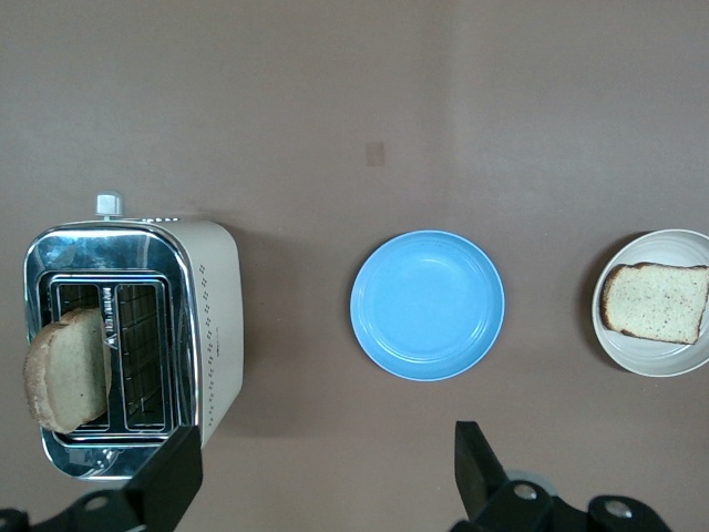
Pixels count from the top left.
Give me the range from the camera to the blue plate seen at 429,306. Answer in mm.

I'd say 566 millimeters.

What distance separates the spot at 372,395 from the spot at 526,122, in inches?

Around 16.2 inches.

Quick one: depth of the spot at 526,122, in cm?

54.4 centimeters or so.

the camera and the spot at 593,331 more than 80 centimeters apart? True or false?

false

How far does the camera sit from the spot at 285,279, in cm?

About 56.5 centimeters.

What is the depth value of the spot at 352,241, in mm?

It's 560 millimeters away.

